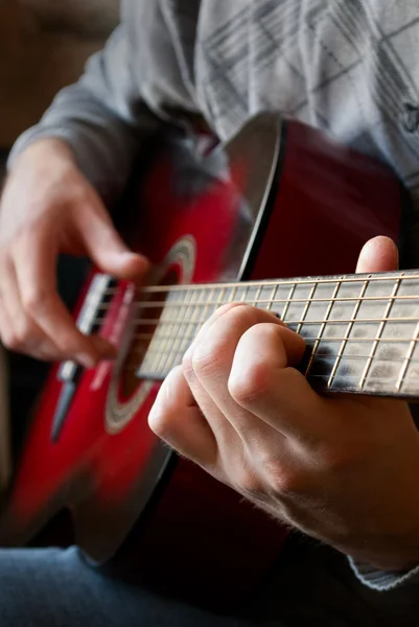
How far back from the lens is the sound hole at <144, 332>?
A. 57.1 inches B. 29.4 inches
B. 29.4 inches
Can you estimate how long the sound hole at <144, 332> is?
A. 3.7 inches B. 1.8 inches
A. 3.7 inches
